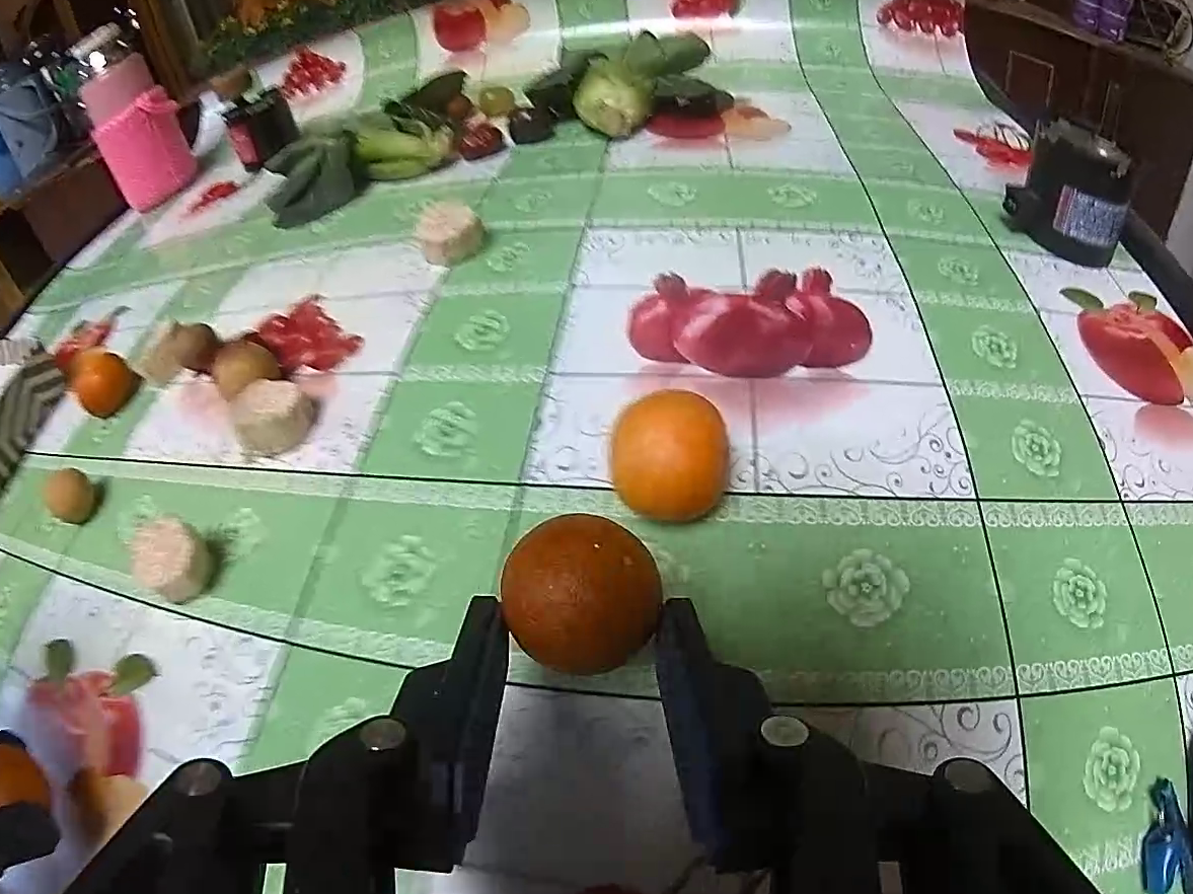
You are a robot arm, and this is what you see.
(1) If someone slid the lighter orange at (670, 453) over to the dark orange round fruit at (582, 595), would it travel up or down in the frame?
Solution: down
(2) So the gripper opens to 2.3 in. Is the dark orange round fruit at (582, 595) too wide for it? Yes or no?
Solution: no
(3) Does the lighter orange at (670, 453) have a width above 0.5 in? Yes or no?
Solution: yes
